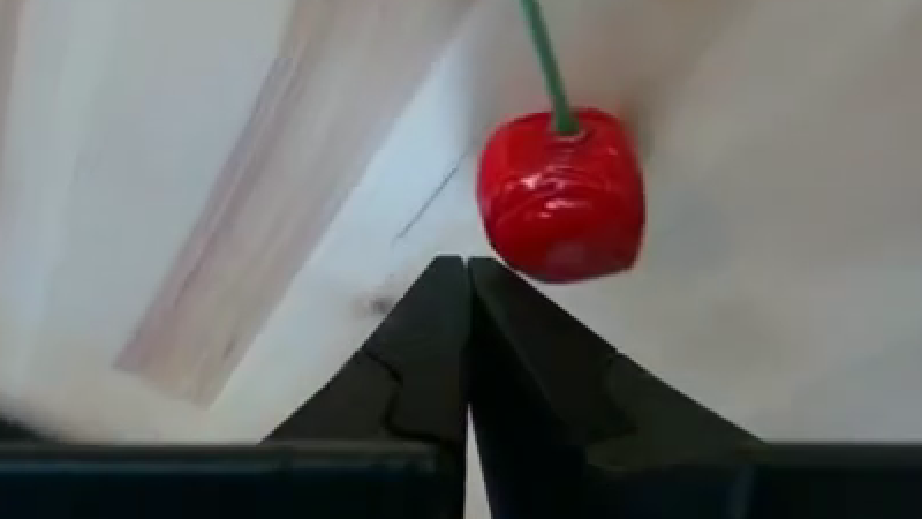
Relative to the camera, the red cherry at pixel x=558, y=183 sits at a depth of 10 cm.
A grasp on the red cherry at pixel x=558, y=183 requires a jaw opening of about 2 cm.
